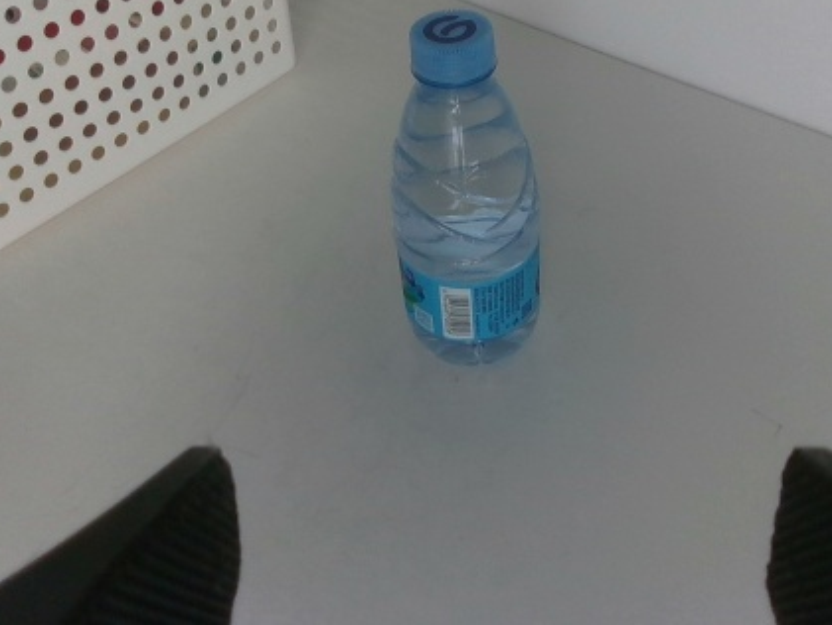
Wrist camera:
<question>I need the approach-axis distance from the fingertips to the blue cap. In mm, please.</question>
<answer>239</answer>
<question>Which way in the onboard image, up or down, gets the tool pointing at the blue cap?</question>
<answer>up</answer>
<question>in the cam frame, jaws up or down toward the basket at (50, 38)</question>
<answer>up</answer>
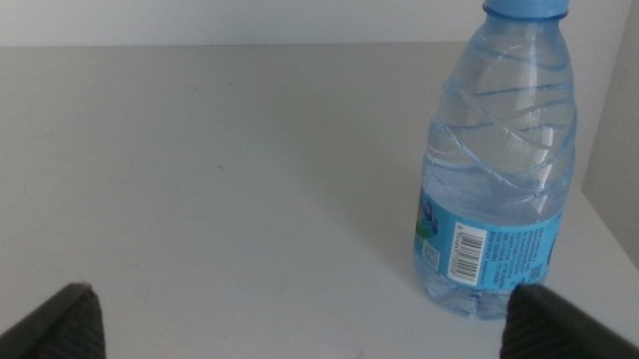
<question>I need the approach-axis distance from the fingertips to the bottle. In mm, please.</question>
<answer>157</answer>
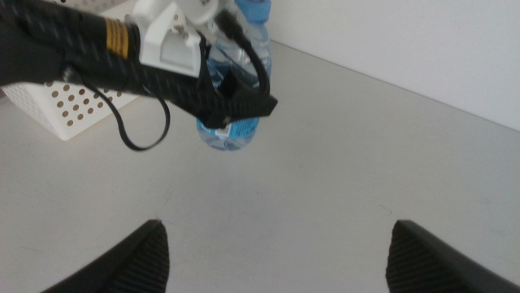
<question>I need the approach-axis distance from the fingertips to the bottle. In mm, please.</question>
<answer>259</answer>
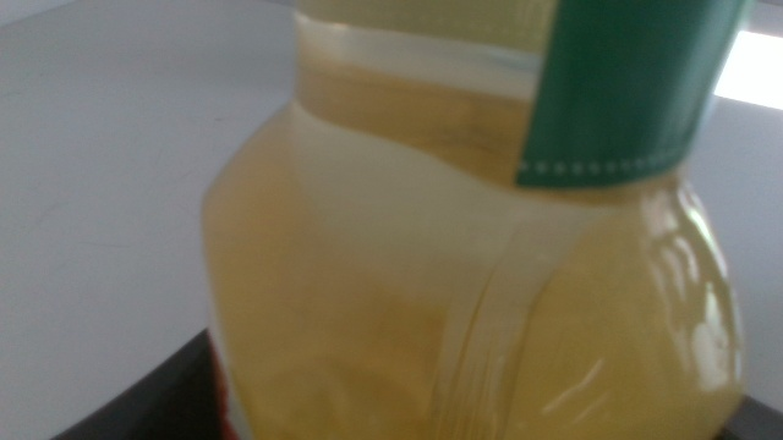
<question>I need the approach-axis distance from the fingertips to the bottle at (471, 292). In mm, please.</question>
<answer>117</answer>
